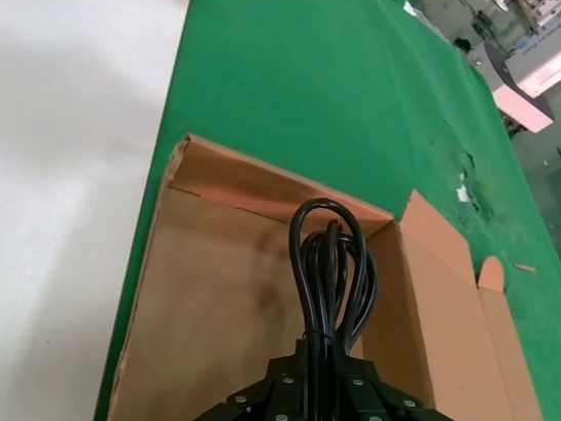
How much extra depth does the spot at pixel column 461, row 9 have over the spot at pixel column 166, row 158?
Answer: 376.5 cm
How far from the spot at pixel column 442, row 10 is the spot at pixel column 233, row 88?
Answer: 402.6 cm
I'd like to know the distance between the spot at pixel column 166, row 158 and the spot at pixel column 88, row 288.
Answer: 10.9 cm
does the spot at pixel column 301, row 80 sit closer to the lens than the spot at pixel column 88, row 288 does
(Y/N)
Answer: N
What's the additional depth of the spot at pixel column 233, row 88 compared with the spot at pixel column 16, row 285?
Answer: 16.6 cm
Would the spot at pixel column 442, row 10 be more than 200 cm from the camera in this shot? (Y/N)
Answer: Y
